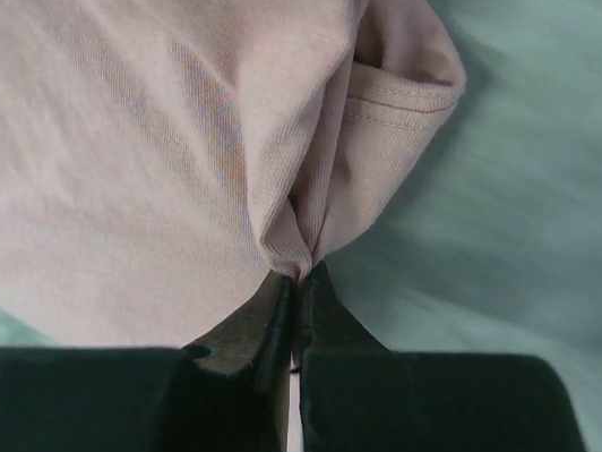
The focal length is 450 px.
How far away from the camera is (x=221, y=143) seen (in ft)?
0.456

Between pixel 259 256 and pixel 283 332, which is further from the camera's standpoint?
pixel 259 256

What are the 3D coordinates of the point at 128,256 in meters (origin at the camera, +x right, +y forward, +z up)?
(-0.068, 0.179, -0.012)

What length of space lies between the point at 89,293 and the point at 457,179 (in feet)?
0.526

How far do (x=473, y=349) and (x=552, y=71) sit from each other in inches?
3.61

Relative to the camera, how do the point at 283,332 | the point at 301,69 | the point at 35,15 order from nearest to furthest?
the point at 283,332, the point at 301,69, the point at 35,15

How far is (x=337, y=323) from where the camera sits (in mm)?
90

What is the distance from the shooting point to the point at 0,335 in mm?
361

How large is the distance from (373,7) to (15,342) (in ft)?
1.222

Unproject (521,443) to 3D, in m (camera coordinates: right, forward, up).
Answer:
(0.015, 0.029, -0.015)

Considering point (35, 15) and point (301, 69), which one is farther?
point (35, 15)

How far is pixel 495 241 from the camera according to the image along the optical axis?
124 millimetres

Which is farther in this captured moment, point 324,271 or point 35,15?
point 35,15

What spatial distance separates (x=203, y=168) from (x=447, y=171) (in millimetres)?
76

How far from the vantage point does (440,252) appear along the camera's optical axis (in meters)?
0.134

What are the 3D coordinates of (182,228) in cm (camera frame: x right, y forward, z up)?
(-4.2, 16.0, -0.1)

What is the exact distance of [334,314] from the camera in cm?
9.5

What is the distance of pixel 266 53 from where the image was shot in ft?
0.379

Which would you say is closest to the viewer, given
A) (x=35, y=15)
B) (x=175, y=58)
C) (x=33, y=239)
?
(x=175, y=58)

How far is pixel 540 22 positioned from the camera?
92 mm

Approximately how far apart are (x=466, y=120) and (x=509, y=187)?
0.021 m

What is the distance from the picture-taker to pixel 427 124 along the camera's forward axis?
0.360ft

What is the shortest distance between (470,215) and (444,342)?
0.051 metres
